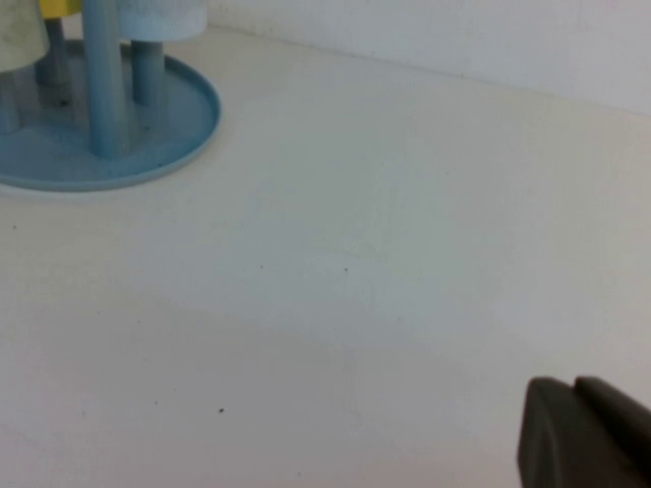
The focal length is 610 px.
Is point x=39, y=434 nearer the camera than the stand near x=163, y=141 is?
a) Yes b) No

a) Yes

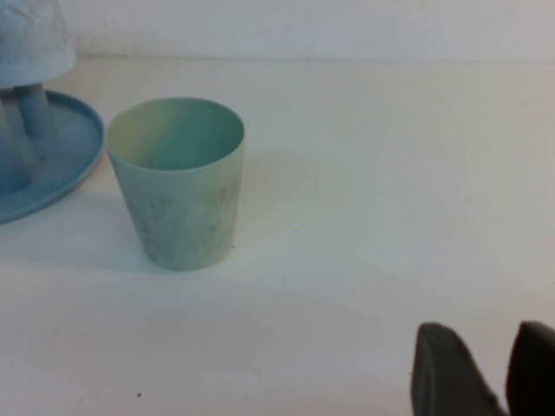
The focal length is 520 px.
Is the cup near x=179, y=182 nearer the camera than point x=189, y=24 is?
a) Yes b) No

a) Yes

